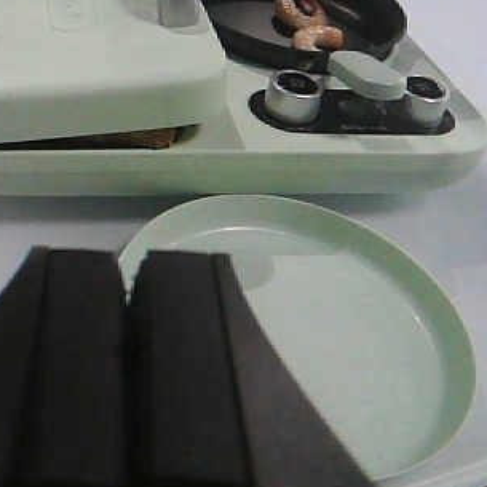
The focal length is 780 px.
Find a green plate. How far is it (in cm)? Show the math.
Position in the image: (366, 332)
Endpoints: (184, 204), (462, 424)
Size in the image = sqrt((462 - 184)^2 + (424 - 204)^2) = 355 px
Actual size: about 17.5 cm
Distance = focal length * actual size / size in the image = 780 * 17.5 / 355 = 38.5 cm
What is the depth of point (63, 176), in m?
0.426
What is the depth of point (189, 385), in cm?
8.3
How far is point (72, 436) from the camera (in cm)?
7.6
